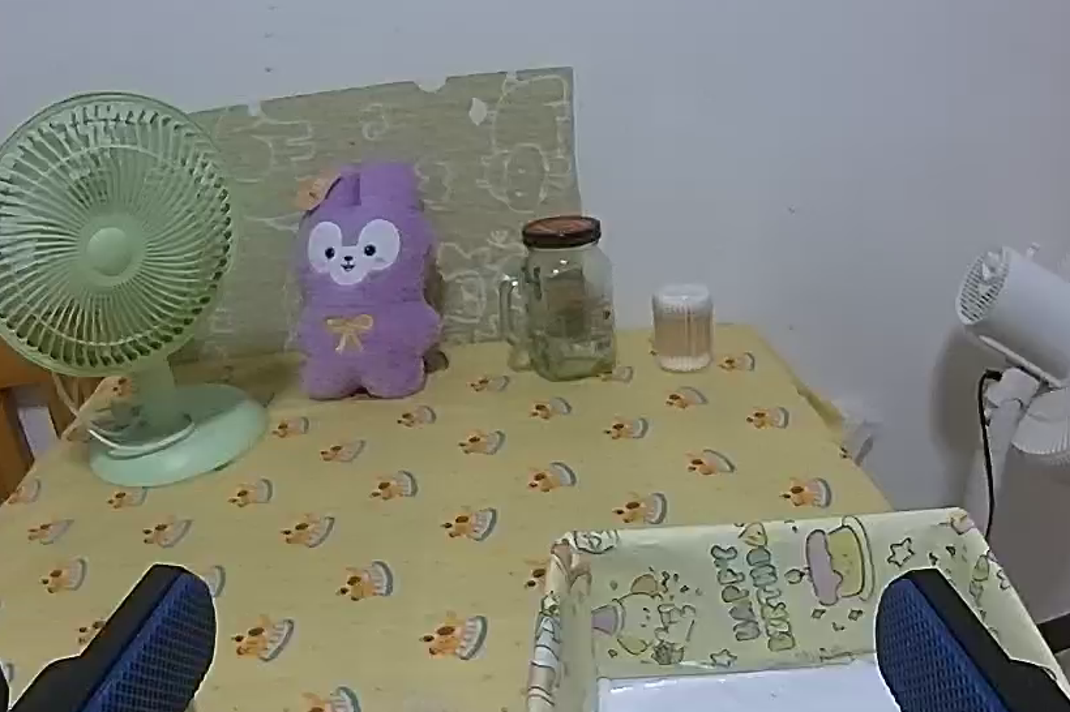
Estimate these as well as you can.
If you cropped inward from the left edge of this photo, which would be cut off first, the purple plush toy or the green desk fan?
The green desk fan
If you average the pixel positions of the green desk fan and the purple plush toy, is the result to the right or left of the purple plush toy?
Left
